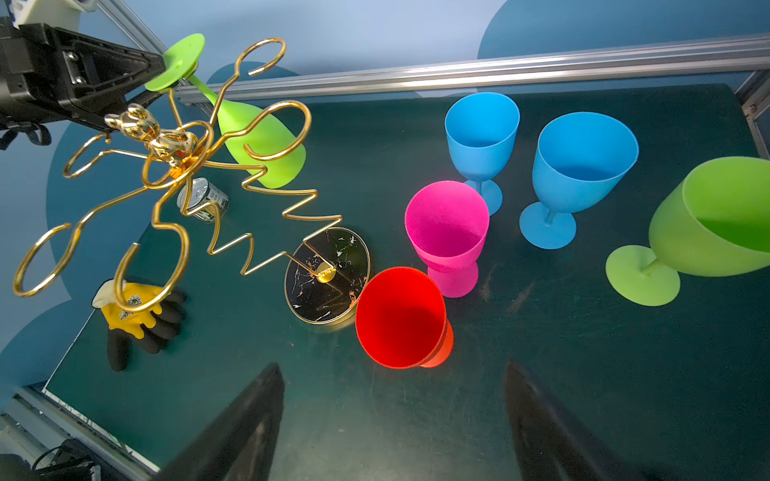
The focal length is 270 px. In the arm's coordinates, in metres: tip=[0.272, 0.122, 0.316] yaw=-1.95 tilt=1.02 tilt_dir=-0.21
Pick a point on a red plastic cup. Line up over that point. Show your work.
Red plastic cup: at (400, 317)
Where the gripper would land: (448, 385)
Offset right in the image ≈ -0.039 m
Offset up in the image ≈ 0.063 m
Image right, in the arm's axes = (cos(yaw), sin(yaw)) = (cos(-1.95), sin(-1.95)) = (-0.370, -0.929)
Image up, in the arm's axes = (-sin(yaw), cos(yaw)) = (0.929, -0.370)
Move = offset right · image right + offset up · image up = -0.039 · (-0.370, -0.929) + 0.063 · (0.929, -0.370) = (0.073, 0.013) m
Goal = tip + move = (0.272, 0.122) + (0.073, 0.013) = (0.345, 0.135) m
Length of the move = √(0.073² + 0.013²) = 0.074 m
Lined up already (within 0.02 m)? 0.074 ≥ 0.02, so no
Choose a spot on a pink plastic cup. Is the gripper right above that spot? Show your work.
Pink plastic cup: at (445, 225)
Where the gripper would land: (448, 385)
Offset right in the image ≈ 0.024 m
Offset up in the image ≈ 0.158 m
Image right, in the arm's axes = (cos(yaw), sin(yaw)) = (cos(-1.95), sin(-1.95)) = (-0.370, -0.929)
Image up, in the arm's axes = (-sin(yaw), cos(yaw)) = (0.929, -0.370)
Move = offset right · image right + offset up · image up = 0.024 · (-0.370, -0.929) + 0.158 · (0.929, -0.370) = (0.138, -0.081) m
Goal = tip + move = (0.272, 0.122) + (0.138, -0.081) = (0.410, 0.041) m
Length of the move = √(0.138² + (-0.081)²) = 0.160 m
Lined up (within 0.02 m)? 0.160 ≥ 0.02, so no
